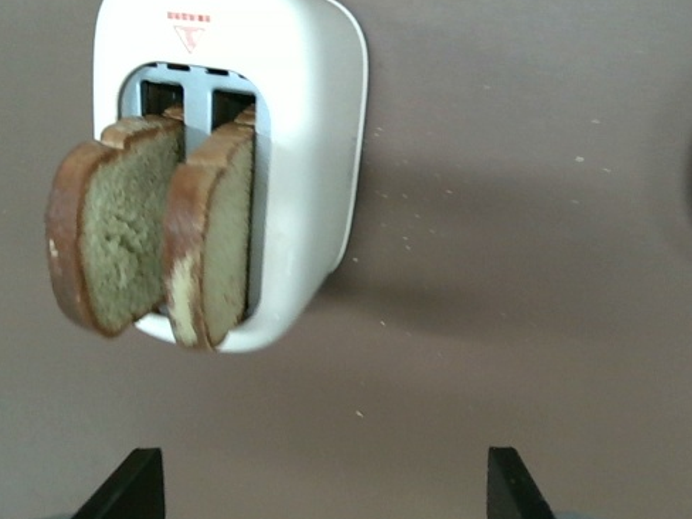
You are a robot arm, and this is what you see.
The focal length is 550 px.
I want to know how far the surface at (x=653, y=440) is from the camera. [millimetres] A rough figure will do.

481 mm

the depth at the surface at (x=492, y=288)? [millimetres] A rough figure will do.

465 mm

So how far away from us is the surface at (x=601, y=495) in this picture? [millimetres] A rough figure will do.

509 mm

